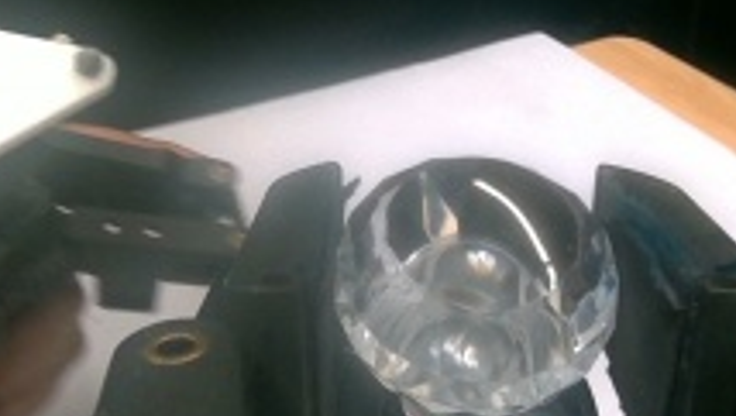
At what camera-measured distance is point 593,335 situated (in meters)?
0.083

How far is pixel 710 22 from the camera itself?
134.6 centimetres

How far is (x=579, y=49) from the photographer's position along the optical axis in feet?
2.005

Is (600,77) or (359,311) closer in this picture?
(359,311)

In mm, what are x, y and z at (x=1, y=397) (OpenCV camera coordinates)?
(-97, 50, 202)

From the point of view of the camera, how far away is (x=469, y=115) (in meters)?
0.494

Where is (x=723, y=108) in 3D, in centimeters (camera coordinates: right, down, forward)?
(26.2, -7.3, 53.4)

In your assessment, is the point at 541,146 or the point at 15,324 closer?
the point at 15,324

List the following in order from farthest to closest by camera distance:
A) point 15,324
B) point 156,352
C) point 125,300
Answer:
point 125,300, point 15,324, point 156,352

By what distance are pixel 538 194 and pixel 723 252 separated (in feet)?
0.072

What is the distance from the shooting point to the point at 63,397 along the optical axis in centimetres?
31.3

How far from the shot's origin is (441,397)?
8.3 cm

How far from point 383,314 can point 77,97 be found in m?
0.091

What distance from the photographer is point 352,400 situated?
0.357 feet

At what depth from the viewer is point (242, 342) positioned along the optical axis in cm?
7.8

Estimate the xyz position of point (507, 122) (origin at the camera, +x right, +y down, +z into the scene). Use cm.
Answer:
(9.2, -5.6, 48.6)

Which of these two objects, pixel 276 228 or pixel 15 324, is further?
pixel 15 324

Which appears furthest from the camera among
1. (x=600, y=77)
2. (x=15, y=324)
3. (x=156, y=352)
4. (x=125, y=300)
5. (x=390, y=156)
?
(x=600, y=77)

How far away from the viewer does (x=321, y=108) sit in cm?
50.2

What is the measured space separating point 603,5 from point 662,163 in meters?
1.077

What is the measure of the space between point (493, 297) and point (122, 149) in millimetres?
155

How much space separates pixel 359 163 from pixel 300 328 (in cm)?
37.4

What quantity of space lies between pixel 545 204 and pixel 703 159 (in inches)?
16.11
